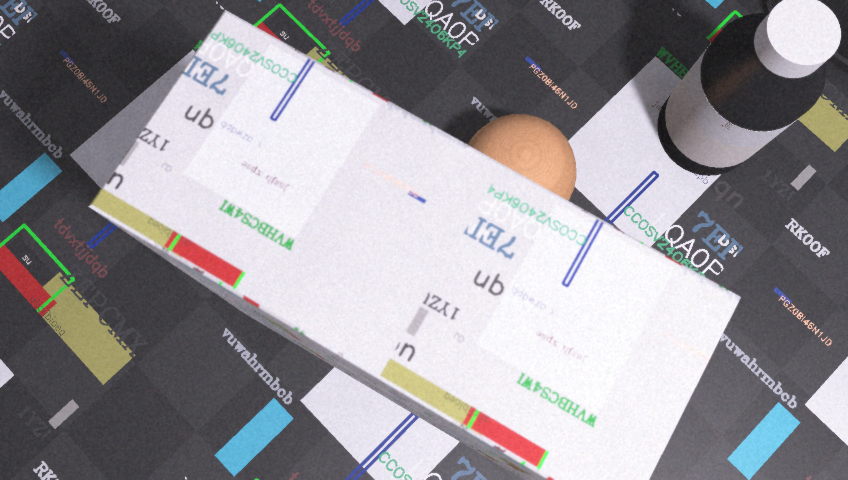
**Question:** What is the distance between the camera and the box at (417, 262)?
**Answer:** 21.8 centimetres

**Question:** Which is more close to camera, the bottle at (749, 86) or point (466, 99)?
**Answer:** the bottle at (749, 86)

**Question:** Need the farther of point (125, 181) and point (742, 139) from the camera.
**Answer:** point (742, 139)

